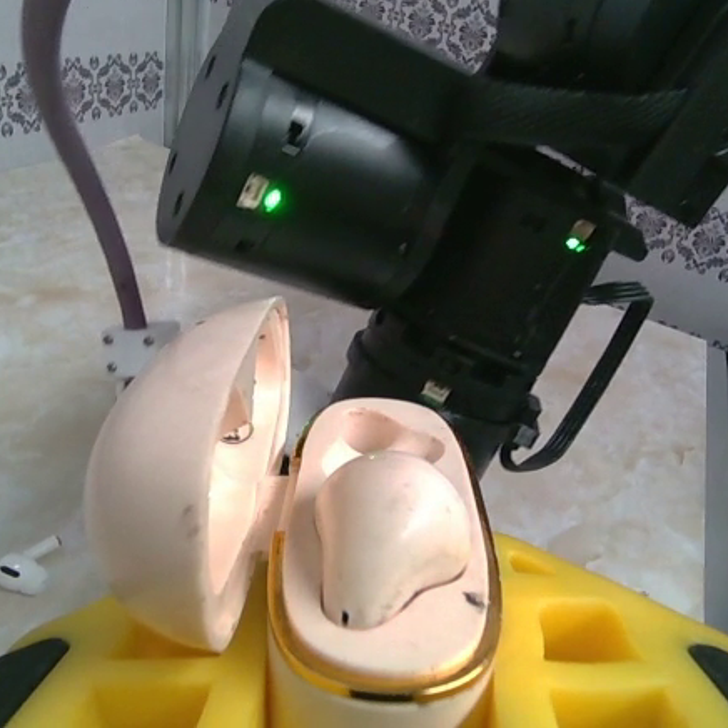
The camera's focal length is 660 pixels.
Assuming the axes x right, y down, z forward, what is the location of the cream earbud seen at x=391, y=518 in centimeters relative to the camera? 0.2, 1.6, 5.8
